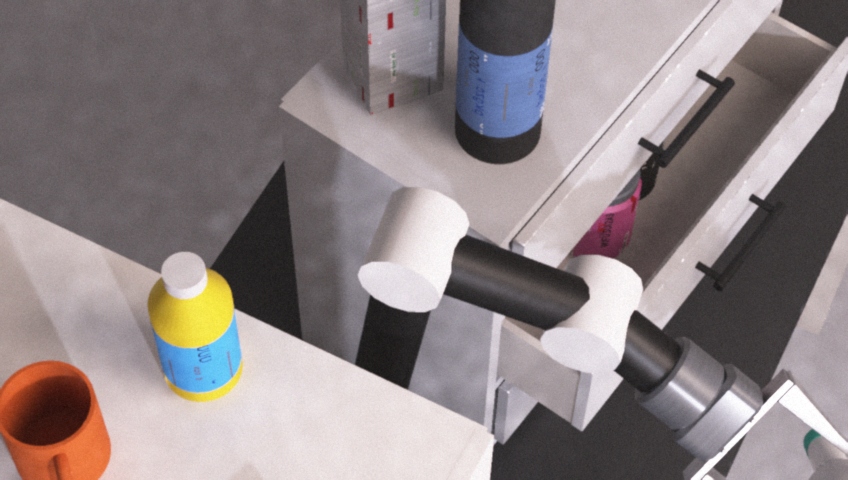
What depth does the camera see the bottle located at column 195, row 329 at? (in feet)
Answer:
4.0
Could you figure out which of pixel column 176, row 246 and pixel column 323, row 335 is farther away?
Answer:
pixel column 176, row 246
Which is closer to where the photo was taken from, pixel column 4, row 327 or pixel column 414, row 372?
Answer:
pixel column 4, row 327
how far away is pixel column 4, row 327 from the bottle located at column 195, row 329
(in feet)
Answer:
0.6
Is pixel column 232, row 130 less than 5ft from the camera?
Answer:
no
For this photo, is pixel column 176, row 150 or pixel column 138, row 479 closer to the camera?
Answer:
pixel column 138, row 479
